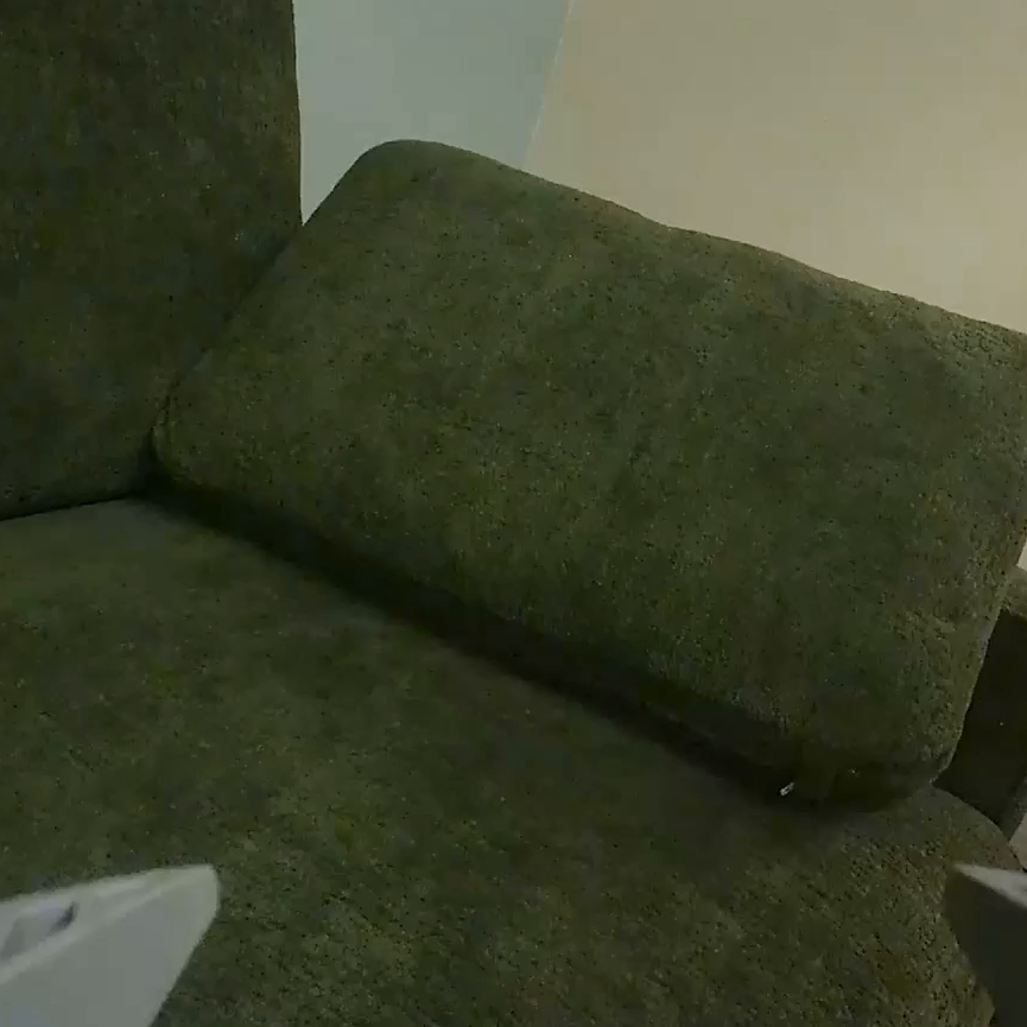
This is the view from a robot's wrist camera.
Operator: What's the depth of the plain dark green cushion near (734,482) in this frame? [millimetres]
Robot: 560 mm
